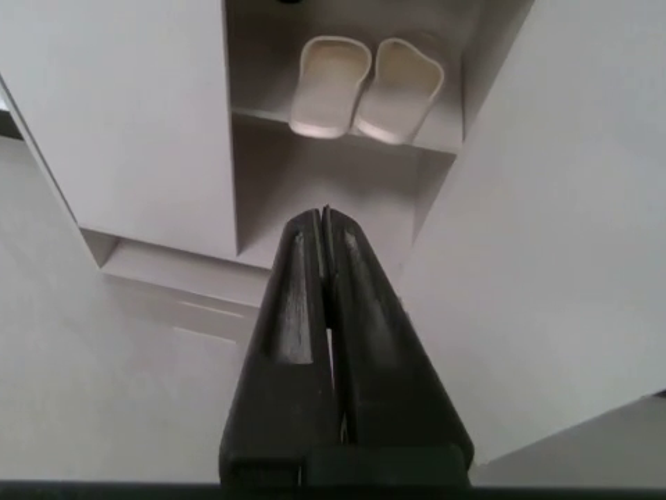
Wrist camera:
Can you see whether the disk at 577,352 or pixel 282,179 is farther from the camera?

I can't find the disk in this picture.

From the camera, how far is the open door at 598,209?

~37.2 cm.

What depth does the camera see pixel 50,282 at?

~83.5 cm.

